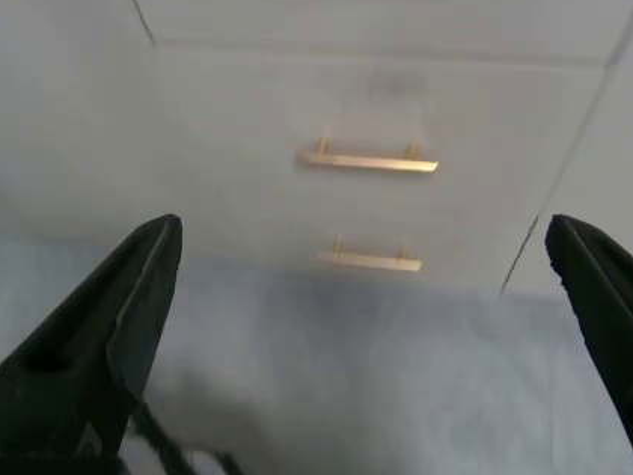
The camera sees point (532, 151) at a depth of 50.0 centimeters.
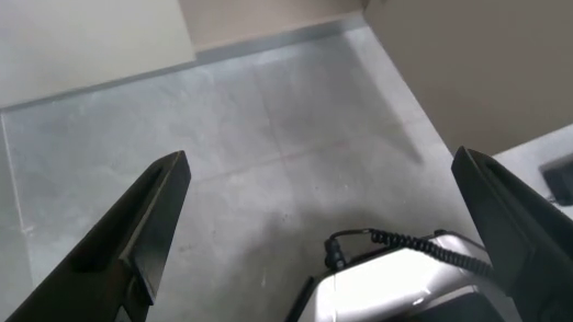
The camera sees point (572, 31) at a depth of 42.0 centimeters.
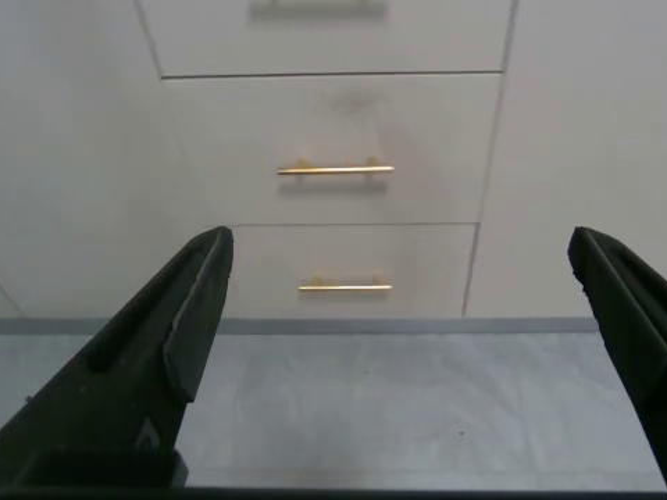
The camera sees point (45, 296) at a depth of 86.3 centimeters.
